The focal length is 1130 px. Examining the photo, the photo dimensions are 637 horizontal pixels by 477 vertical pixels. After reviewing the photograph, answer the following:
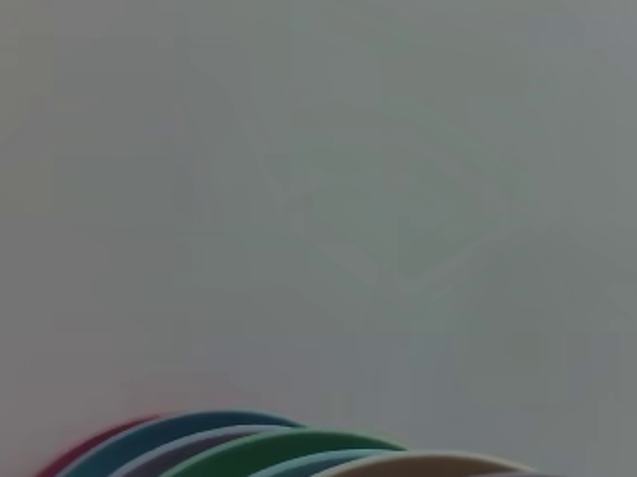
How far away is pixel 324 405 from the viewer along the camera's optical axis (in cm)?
47.5

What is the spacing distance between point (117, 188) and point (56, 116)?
38mm

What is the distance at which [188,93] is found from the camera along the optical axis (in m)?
0.477

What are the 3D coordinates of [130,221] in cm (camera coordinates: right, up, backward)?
(-7.7, 0.7, -46.3)

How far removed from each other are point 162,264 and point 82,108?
7.2cm

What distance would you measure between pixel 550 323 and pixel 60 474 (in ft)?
0.721

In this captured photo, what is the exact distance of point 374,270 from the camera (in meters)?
0.488

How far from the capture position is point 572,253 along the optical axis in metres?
0.512

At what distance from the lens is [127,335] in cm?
45.8

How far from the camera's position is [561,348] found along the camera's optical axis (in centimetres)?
50.5

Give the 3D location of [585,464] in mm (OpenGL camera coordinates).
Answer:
(115, -97, -500)

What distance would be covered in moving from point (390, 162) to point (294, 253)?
0.196 feet

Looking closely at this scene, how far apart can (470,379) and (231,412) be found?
0.352ft

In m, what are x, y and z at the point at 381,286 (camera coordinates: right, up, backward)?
(0.027, -0.021, -0.488)

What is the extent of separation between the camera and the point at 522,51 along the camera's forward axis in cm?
51.8

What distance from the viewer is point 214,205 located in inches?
18.74

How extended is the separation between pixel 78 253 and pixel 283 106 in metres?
0.109

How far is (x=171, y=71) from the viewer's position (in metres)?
0.475
